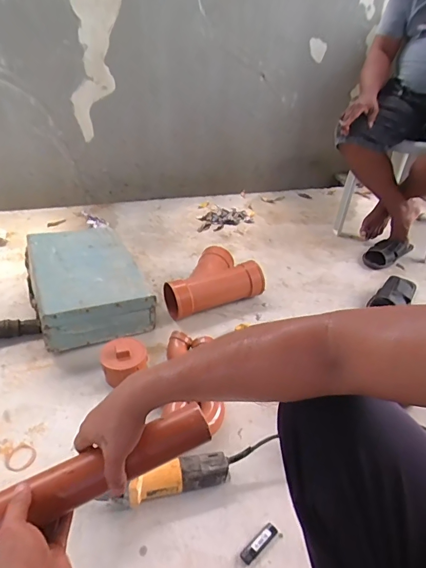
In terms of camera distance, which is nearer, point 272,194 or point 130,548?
point 130,548

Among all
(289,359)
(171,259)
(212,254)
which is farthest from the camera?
(171,259)

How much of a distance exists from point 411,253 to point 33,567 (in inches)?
52.11

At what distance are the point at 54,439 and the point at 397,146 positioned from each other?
118.1cm

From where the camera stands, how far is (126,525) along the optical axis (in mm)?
720

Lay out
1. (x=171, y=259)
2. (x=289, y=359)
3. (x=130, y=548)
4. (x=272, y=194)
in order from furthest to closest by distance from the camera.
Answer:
(x=272, y=194)
(x=171, y=259)
(x=130, y=548)
(x=289, y=359)

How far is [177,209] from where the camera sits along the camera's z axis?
1.775m

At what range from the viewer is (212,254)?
123.8 cm

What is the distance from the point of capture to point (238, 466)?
2.648 feet

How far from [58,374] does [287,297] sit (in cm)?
66.3

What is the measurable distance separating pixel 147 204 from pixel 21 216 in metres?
0.519

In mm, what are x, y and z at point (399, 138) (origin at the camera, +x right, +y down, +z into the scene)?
(521, -405, 1136)

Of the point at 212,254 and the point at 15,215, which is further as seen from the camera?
the point at 15,215

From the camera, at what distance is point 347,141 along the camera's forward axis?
1.149 metres

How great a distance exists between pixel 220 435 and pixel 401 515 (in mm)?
501

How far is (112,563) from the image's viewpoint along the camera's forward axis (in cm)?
66.8

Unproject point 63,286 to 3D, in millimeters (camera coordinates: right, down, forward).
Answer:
(-404, 6, 1099)

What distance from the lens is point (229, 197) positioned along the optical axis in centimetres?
176.8

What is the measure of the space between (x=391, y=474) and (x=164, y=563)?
0.462m

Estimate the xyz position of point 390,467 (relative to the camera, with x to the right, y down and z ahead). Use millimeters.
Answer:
(177, 183, 407)

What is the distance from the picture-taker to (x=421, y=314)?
35.3 cm

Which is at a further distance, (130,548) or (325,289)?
(325,289)

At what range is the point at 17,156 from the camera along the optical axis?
182.9 cm
